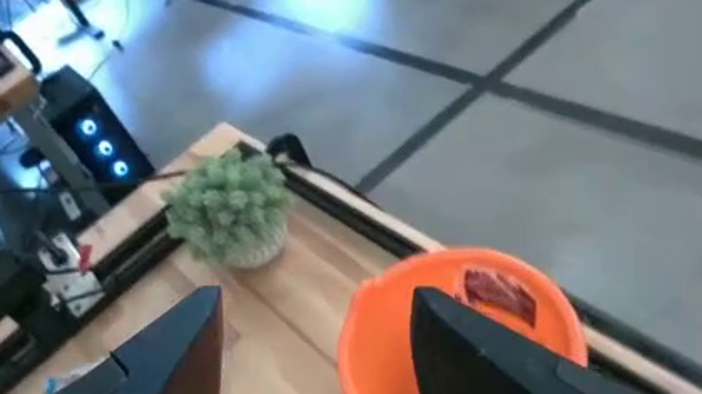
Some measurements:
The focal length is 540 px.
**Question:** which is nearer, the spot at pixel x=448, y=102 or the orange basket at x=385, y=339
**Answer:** In this photo, of the spot at pixel x=448, y=102 and the orange basket at x=385, y=339, the one closer to the camera is the orange basket at x=385, y=339.

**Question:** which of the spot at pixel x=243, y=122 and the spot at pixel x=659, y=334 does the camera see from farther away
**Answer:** Of the spot at pixel x=243, y=122 and the spot at pixel x=659, y=334, the more distant from the viewpoint is the spot at pixel x=243, y=122.

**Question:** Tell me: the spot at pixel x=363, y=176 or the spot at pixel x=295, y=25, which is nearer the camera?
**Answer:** Between the spot at pixel x=363, y=176 and the spot at pixel x=295, y=25, the one closer to the camera is the spot at pixel x=363, y=176.

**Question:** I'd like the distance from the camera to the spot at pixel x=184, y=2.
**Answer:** From where the picture was taken, the spot at pixel x=184, y=2 is about 3.82 m away.

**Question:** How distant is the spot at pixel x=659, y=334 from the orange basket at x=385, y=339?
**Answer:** The segment joining the orange basket at x=385, y=339 and the spot at pixel x=659, y=334 has a length of 1.12 m.

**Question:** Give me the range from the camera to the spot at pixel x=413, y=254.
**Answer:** The camera sees the spot at pixel x=413, y=254 at a depth of 0.61 m.

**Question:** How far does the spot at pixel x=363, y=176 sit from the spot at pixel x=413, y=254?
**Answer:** The distance of the spot at pixel x=413, y=254 from the spot at pixel x=363, y=176 is about 1.40 m.

